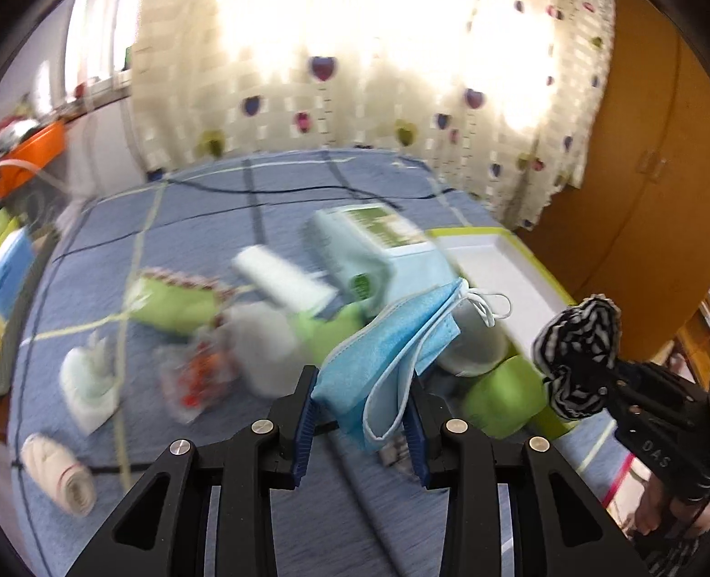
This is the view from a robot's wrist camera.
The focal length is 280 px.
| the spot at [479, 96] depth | 595 millimeters |
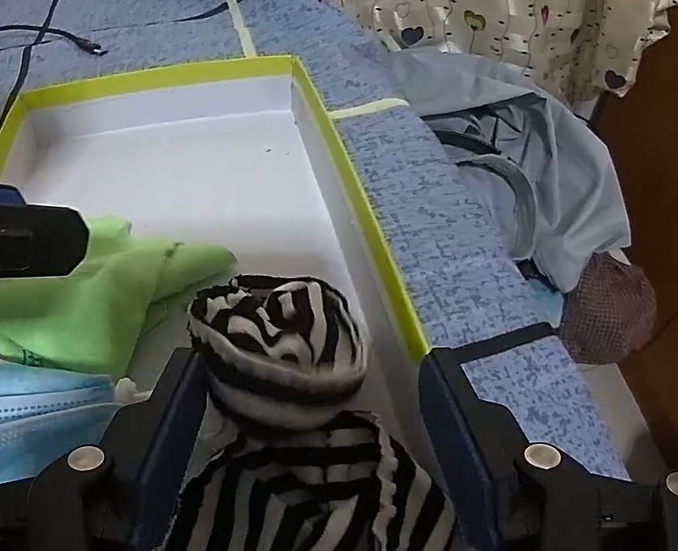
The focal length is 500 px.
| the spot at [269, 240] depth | 205 millimeters |
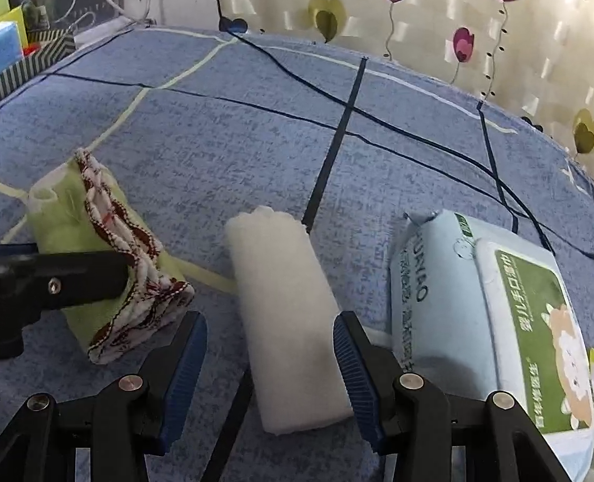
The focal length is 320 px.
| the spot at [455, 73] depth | 367 millimeters |
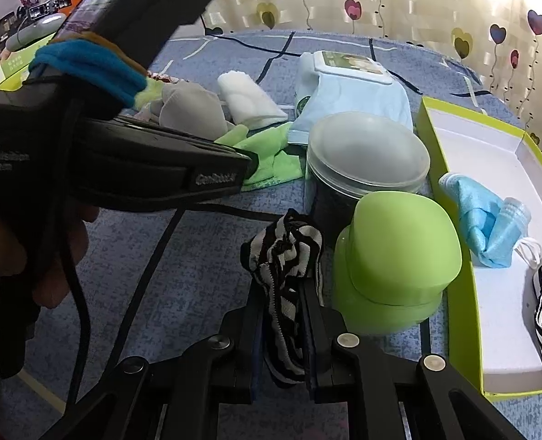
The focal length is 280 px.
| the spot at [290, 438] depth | 99 millimeters |
